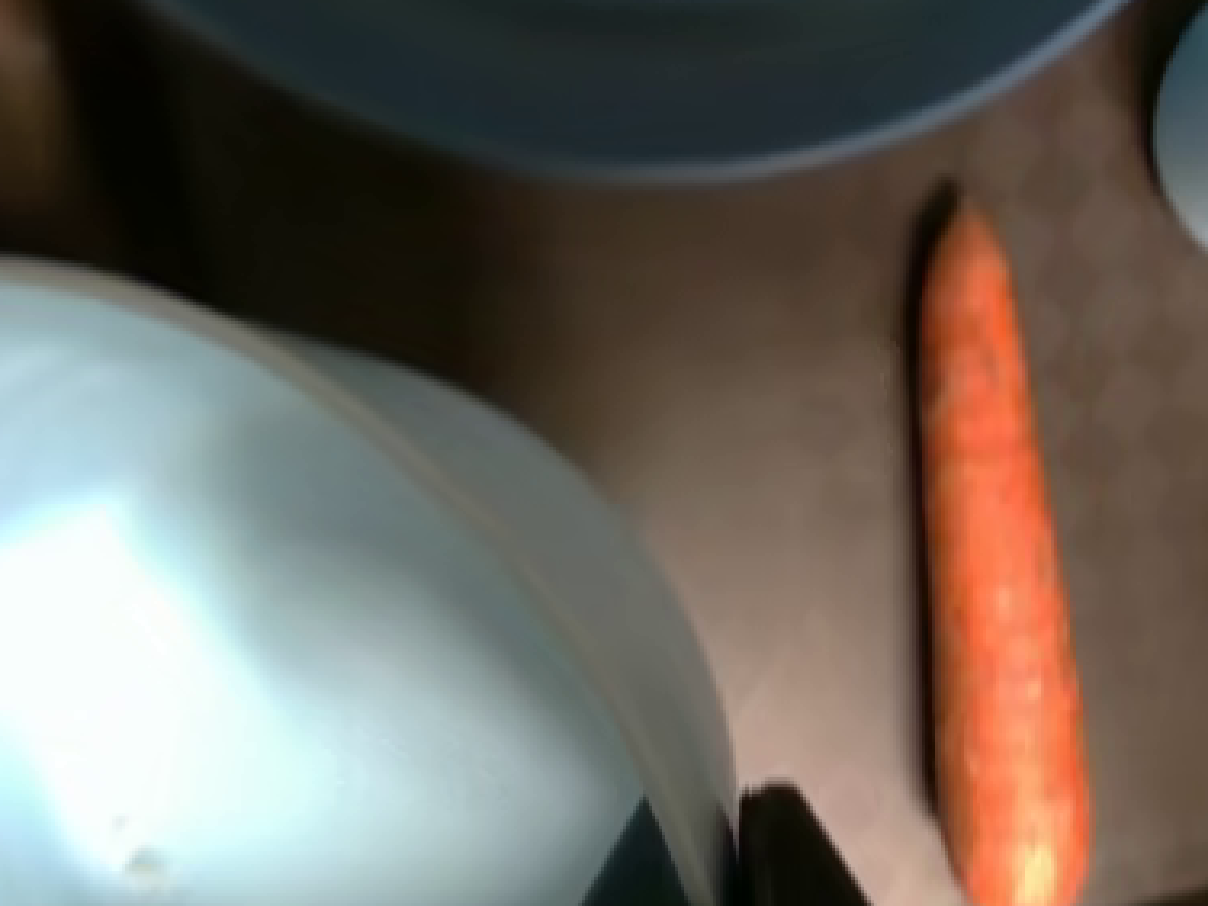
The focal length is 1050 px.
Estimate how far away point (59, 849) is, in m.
0.12
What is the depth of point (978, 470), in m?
0.18
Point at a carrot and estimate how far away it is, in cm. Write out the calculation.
Location: (1007, 685)
Edges: (930, 571), (1058, 560)
Size in pixels = sqrt((1058 - 930)^2 + (571 - 560)^2) = 128 px
True size: about 2.3 cm
Distance = focal length * true size / size in pixels = 1050 * 2.3 / 128 = 18.9 cm
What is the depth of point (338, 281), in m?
0.18
